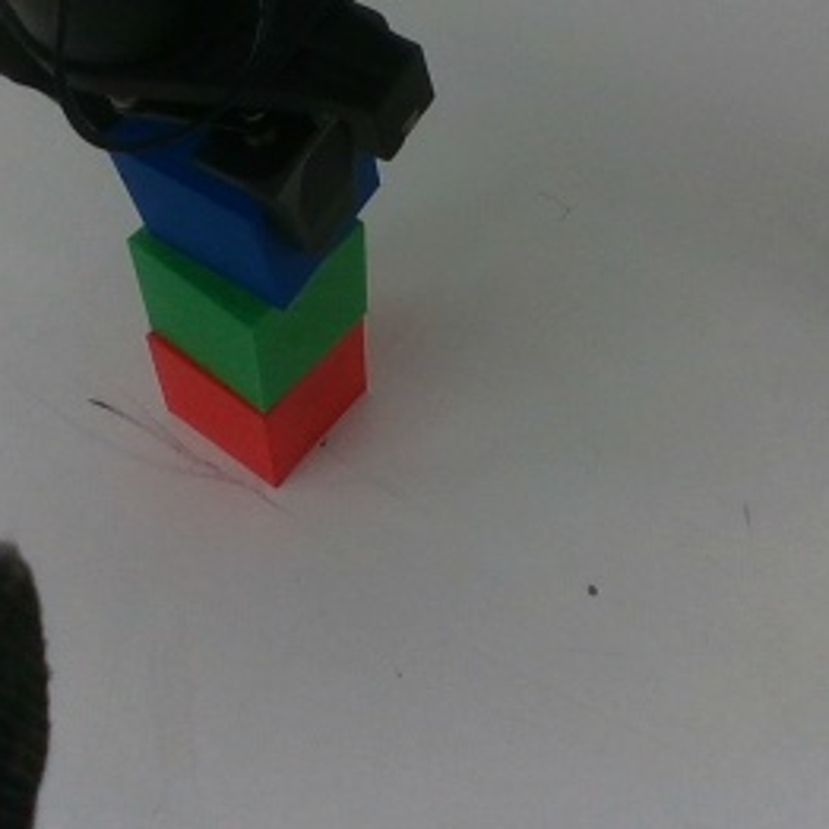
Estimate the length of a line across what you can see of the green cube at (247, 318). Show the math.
Actual span ~ 6.6 cm
Opposite edges: (151, 320), (363, 317)
Span in pixels = sqrt((363 - 151)**2 + (320 - 317)**2) = 212 px
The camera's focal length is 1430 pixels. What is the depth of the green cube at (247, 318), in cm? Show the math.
Depth = focal length * actual span / span in pixels = 1430 * 6.6 / 212 = 44.5 cm
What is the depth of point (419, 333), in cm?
52.7
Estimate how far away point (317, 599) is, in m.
0.469
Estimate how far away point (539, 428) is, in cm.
50.6
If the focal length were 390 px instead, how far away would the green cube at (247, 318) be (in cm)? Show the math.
Depth = focal length * actual span / span in pixels = 390 * 6.6 / 212 = 12.1 cm
